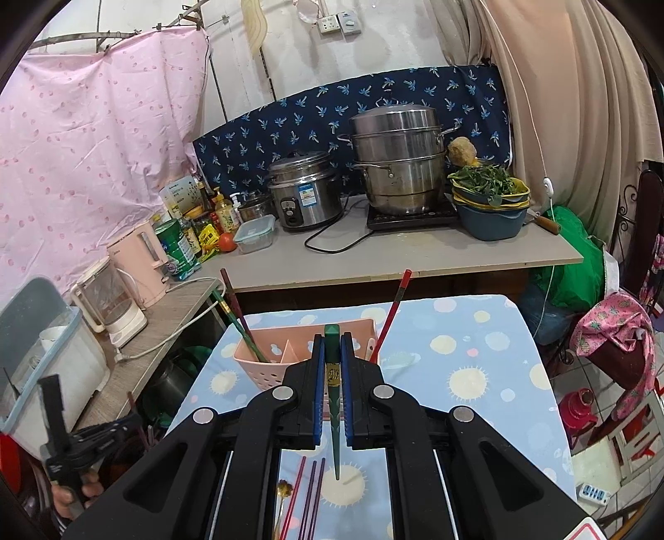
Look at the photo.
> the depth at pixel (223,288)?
Approximately 71.3 cm.
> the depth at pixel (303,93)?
Approximately 84.9 cm.
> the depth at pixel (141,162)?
Approximately 77.5 cm.
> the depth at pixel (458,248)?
Approximately 61.3 cm.
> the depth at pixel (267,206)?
Approximately 105.7 cm.
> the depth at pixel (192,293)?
Approximately 67.0 cm.
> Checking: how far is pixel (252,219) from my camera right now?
Approximately 97.8 cm.
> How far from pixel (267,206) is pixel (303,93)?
Approximately 51.8 cm.
